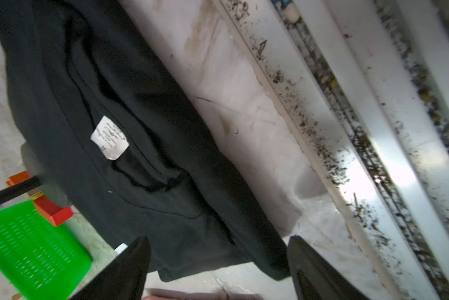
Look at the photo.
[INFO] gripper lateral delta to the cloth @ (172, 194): 3.4 cm left
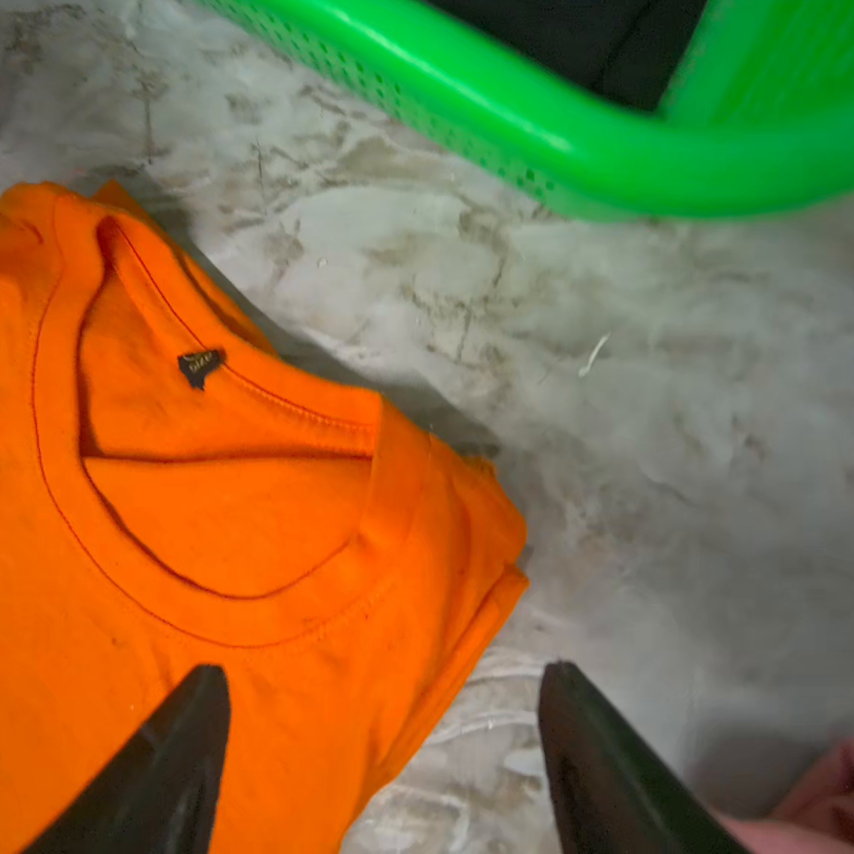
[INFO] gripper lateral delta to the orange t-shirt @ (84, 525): 11.6 cm left
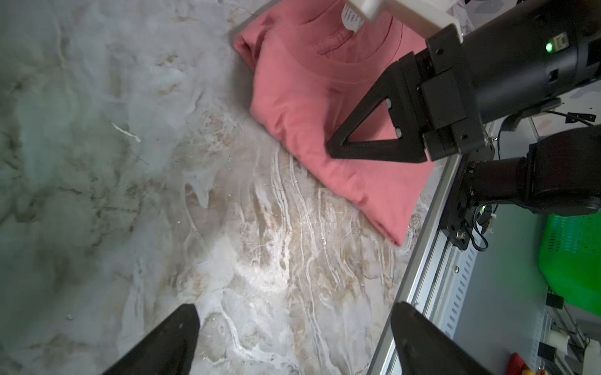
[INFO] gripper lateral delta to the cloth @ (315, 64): 1.8 cm right
